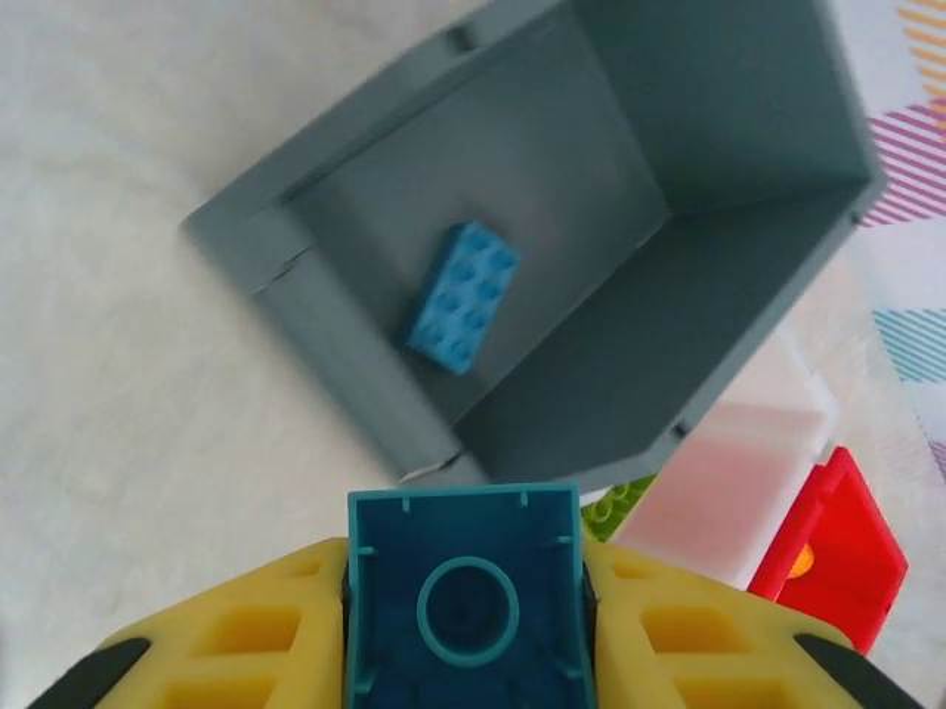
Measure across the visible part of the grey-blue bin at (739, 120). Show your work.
Actual span ≈ 24.8 cm
Opposite edges: (339, 404), (835, 32)
Span in the image = sqrt((835 - 339)^2 + (404 - 32)^2) = 620 px
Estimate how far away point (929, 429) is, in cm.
54.4
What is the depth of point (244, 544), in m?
0.242
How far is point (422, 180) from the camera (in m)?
0.270
